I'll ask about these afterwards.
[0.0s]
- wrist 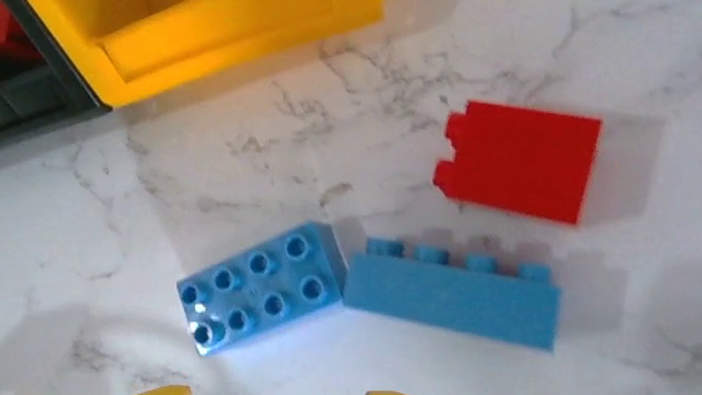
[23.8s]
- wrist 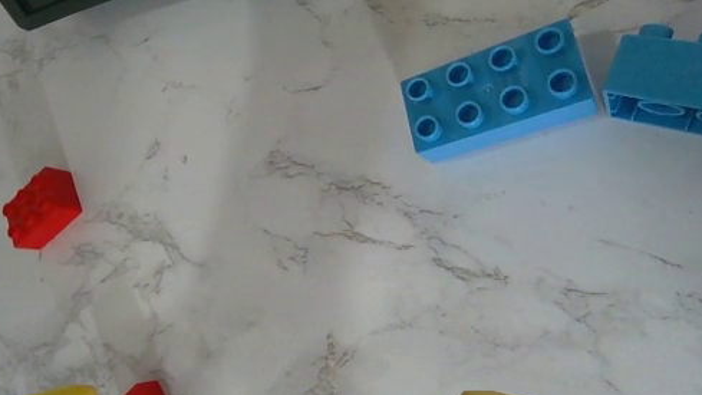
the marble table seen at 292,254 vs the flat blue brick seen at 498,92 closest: flat blue brick
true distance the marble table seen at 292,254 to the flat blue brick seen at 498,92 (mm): 115
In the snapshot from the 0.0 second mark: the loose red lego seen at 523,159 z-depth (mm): 167
